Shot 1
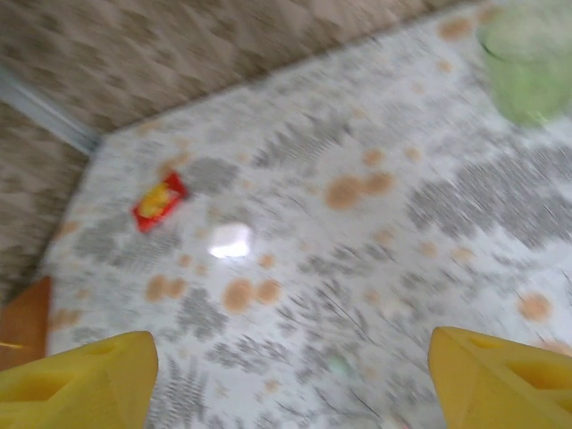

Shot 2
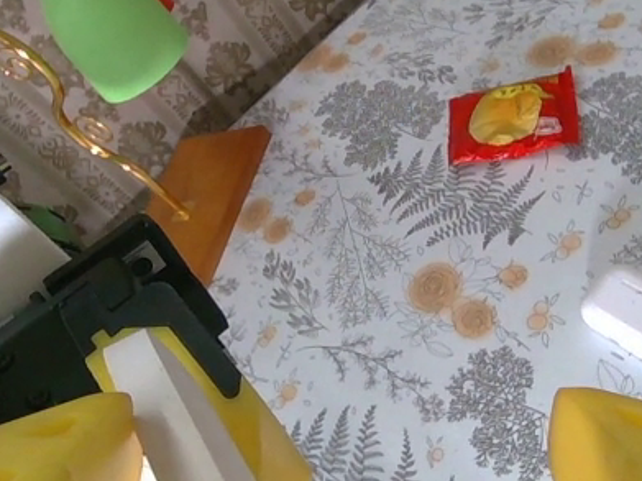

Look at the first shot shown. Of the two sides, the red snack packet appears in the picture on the left.
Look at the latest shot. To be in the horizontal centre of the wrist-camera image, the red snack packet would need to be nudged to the left.
